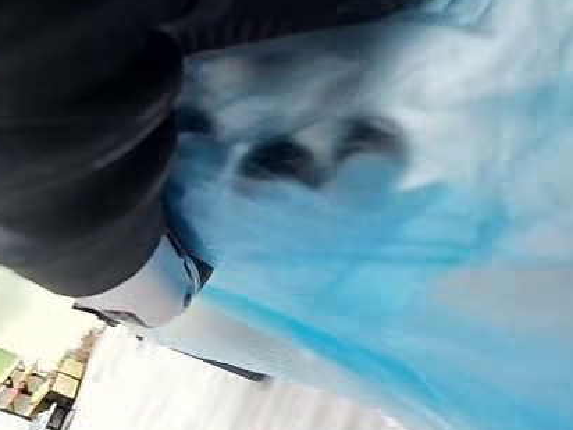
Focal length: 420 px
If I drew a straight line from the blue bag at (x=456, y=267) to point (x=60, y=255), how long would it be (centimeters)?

Straight line: 8.1cm.

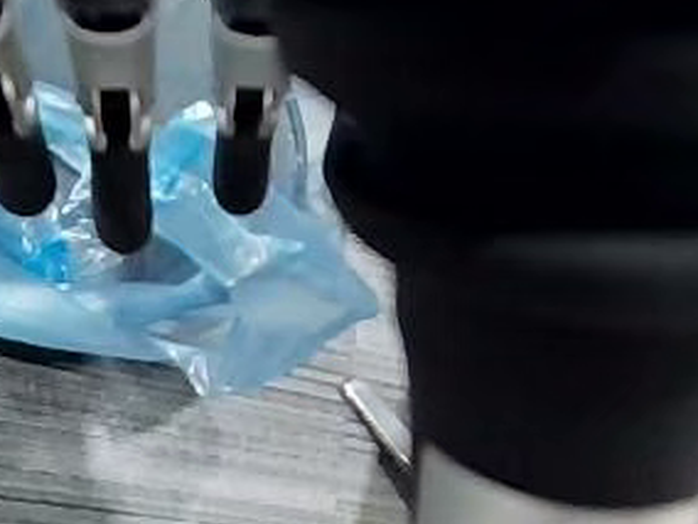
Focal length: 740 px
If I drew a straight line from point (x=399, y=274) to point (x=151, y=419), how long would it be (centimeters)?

Straight line: 56.3cm.

